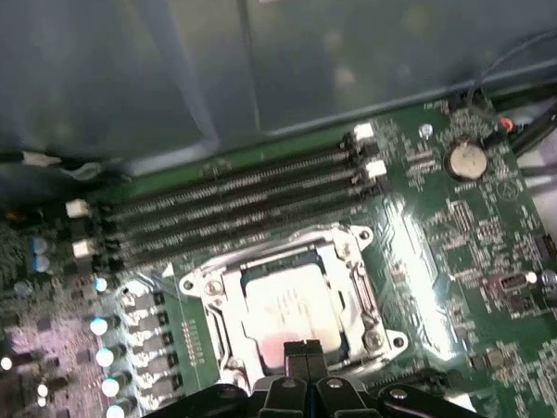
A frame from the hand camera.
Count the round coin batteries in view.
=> one
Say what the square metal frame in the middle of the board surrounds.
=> a processor chip
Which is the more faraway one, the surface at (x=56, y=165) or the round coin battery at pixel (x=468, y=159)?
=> The round coin battery at pixel (x=468, y=159)
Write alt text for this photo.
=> A black gripper reaches over a green circuit board with a processor, memory slots and a coin battery.
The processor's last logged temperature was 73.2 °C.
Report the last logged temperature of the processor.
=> 73.2 °C
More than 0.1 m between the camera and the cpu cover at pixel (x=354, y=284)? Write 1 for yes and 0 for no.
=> 1
